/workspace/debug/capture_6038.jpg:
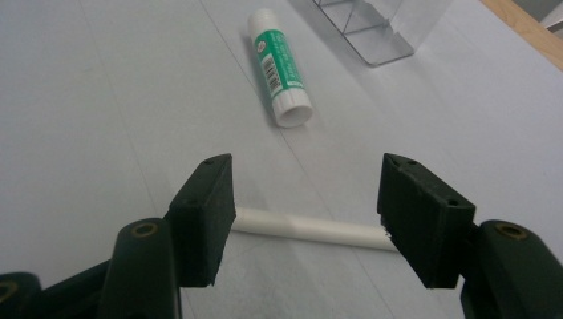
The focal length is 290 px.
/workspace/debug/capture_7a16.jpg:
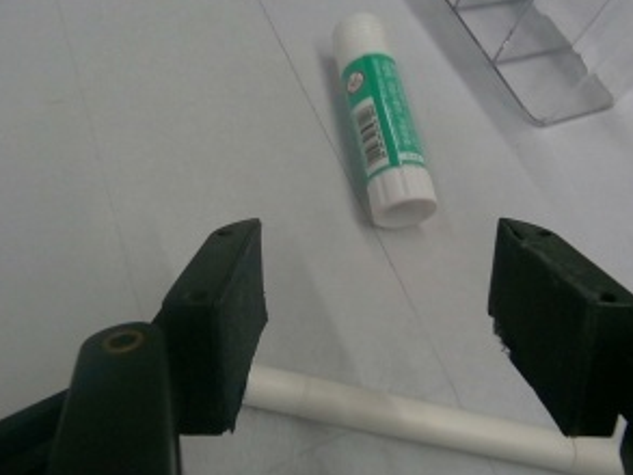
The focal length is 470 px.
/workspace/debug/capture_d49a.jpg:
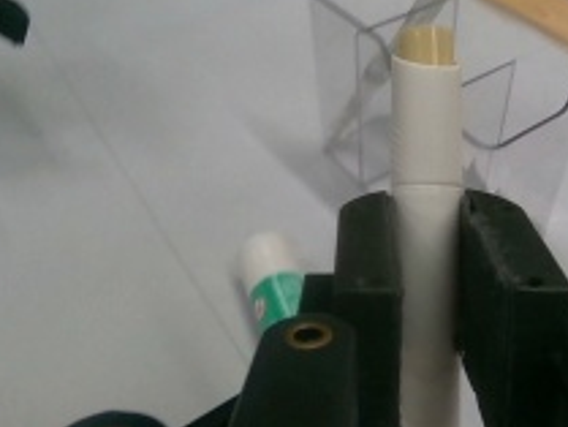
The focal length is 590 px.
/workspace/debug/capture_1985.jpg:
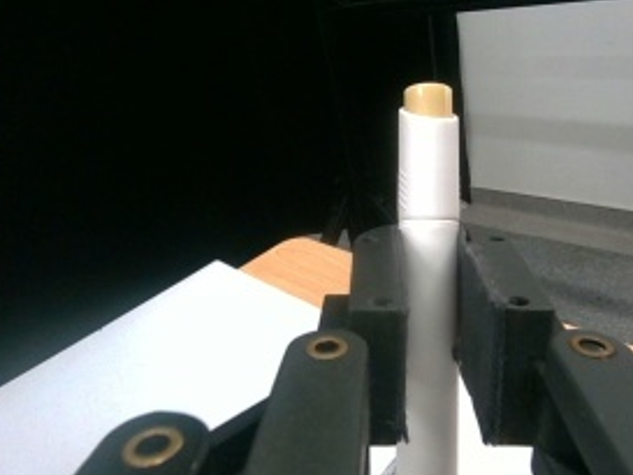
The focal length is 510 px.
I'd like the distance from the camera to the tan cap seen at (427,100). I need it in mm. About 92 millimeters from the camera.
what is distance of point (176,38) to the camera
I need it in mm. It's 995 millimeters away.
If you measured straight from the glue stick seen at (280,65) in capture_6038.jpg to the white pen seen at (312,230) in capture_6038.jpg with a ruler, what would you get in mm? Somewhere around 111 millimeters.
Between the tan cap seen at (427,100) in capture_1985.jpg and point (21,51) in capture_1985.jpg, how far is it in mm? Somewhere around 899 millimeters.
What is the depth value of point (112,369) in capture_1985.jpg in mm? That's 412 millimeters.
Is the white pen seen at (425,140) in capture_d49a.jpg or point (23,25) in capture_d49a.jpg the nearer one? The white pen seen at (425,140) in capture_d49a.jpg sits closer.
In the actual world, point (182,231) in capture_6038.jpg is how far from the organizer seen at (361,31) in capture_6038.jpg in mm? It's about 241 millimeters.
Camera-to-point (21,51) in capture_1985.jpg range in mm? It's 822 millimeters away.
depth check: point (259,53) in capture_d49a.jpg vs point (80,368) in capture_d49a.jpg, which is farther Point (259,53) in capture_d49a.jpg sits farther back.
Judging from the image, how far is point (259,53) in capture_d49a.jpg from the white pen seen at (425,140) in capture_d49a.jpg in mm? Straight line: 357 millimeters.
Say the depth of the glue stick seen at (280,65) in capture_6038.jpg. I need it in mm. 198 millimeters or so.
